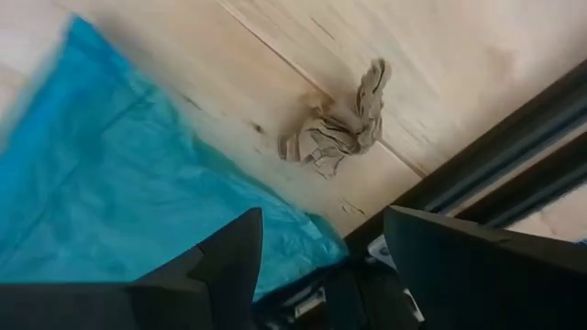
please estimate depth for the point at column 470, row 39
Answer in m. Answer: Around 0.154 meters.
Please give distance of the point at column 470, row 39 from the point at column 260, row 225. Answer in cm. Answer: It's about 14.6 centimeters.
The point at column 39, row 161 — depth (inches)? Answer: About 6.0 inches from the camera.
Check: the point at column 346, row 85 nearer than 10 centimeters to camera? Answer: no
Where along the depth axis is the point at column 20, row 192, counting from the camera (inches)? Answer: 6.4 inches from the camera.
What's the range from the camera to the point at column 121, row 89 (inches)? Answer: Roughly 5.4 inches from the viewpoint.
